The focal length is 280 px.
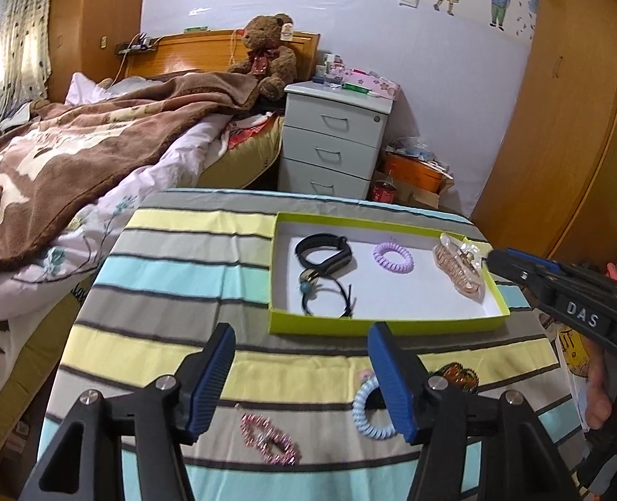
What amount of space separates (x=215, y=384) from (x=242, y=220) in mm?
300

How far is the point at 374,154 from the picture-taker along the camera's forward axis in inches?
39.28

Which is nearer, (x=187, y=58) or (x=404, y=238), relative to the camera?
(x=404, y=238)

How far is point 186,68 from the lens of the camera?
1.37 m

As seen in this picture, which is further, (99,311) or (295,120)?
(295,120)

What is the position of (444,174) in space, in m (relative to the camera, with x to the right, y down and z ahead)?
(0.640, -0.358, 1.164)

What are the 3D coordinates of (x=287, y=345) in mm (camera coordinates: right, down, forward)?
(-18, 85, 239)

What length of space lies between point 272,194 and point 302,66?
1.11m

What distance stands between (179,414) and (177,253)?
0.885ft

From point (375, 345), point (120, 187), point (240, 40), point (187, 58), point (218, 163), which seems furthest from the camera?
point (187, 58)

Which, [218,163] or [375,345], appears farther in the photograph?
[218,163]

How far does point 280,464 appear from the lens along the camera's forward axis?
158 millimetres

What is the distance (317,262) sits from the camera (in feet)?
1.06

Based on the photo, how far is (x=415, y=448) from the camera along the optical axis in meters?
0.17

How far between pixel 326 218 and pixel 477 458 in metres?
0.32

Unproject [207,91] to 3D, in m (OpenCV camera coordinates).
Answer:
(-0.393, -0.636, 0.920)

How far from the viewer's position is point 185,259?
0.29 meters

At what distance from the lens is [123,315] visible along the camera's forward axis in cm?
22.4

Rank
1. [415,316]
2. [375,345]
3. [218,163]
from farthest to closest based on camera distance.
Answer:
[218,163]
[415,316]
[375,345]

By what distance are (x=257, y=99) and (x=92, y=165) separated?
743 millimetres

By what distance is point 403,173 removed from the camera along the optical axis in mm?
1213

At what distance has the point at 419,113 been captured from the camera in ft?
4.03

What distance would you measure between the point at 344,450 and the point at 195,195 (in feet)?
1.26
